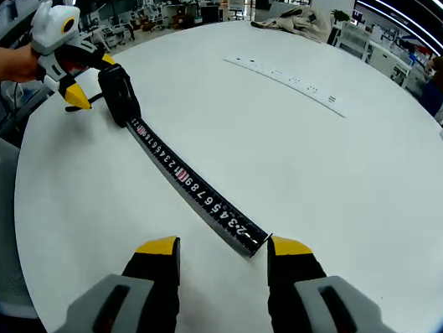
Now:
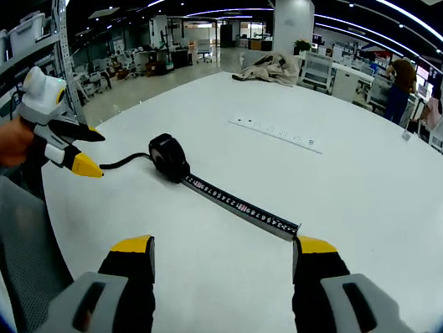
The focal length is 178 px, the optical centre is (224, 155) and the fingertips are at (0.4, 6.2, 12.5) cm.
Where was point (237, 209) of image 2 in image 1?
[173, 175]
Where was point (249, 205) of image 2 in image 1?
[193, 173]
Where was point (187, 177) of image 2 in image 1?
[133, 120]
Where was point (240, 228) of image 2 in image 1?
[175, 201]
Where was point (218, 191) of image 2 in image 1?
[158, 143]
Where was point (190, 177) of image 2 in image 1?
[137, 120]
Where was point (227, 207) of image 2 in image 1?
[162, 169]
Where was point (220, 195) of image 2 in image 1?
[160, 148]
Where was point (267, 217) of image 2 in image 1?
[215, 202]
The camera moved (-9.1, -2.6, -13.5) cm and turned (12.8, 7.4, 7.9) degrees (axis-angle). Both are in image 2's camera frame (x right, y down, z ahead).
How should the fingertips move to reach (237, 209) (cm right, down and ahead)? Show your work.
Same point in image 1: (173, 175)
Lens distortion: small
With the camera's turn undone = (173, 175) rotated by (-12.8, -7.4, -7.9) degrees = (150, 228)
Shift in x = 150 - 237 = -87 px
Pixels from centre = 150 - 224 = -74 px
Depth = (focal length × move right - pixels from centre × move ahead) / shift = (178 × (-9.1) - (-74) × (-13.5)) / (-87) = (-1619.8 - 999) / (-87) = -2618.8 / (-87) = 30.1 cm
Right of the camera ≈ 2.2 cm
Down from the camera ≈ 9.5 cm
Offset = (right, down, depth) - fingertips = (2.2, 9.5, 30.1) - (0.4, 6.2, 12.5) = (1.8, 3.3, 17.6) cm
Would closing now pinch that exact spot? no
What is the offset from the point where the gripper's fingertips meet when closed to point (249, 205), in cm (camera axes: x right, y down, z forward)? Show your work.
Same point in image 1: (193, 173)
Lens distortion: small
With the camera's turn undone = (193, 173) rotated by (-12.8, -7.4, -7.9) degrees = (172, 222)
Shift in x = 172 - 249 = -77 px
Pixels from centre = 172 - 224 = -52 px
Depth = (focal length × move right - pixels from centre × move ahead) / shift = (178 × (-9.1) - (-52) × (-13.5)) / (-77) = (-1619.8 - 702) / (-77) = -2321.8 / (-77) = 30.2 cm
Right of the camera ≈ 4.4 cm
Down from the camera ≈ 8.7 cm
Offset = (right, down, depth) - fingertips = (4.4, 8.7, 30.2) - (0.4, 6.2, 12.5) = (4.0, 2.5, 17.7) cm
Would closing now pinch that exact spot? no
